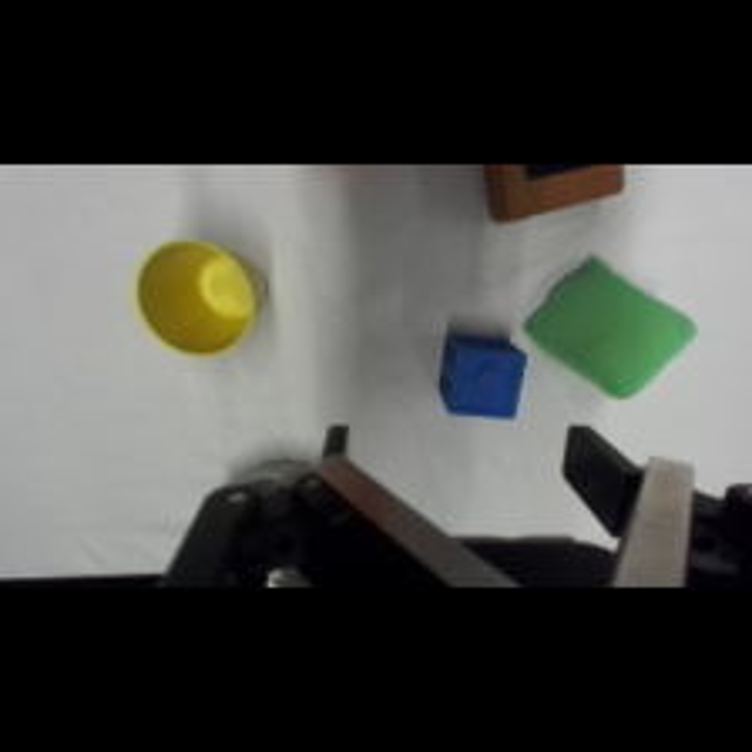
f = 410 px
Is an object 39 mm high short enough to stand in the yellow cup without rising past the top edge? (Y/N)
Y
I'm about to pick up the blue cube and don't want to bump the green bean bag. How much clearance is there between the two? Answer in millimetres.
Approx. 20 mm
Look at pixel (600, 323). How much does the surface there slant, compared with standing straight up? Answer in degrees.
Approx. 55 deg
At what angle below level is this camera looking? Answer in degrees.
Approx. 73 deg
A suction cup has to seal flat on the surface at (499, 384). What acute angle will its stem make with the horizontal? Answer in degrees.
Approx. 89 deg
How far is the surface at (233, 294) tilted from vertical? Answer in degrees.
Approx. 88 deg
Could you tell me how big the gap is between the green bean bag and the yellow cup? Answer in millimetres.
Approx. 219 mm
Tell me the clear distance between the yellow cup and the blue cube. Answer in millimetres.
Approx. 149 mm
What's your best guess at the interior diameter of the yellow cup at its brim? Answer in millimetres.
Approx. 73 mm
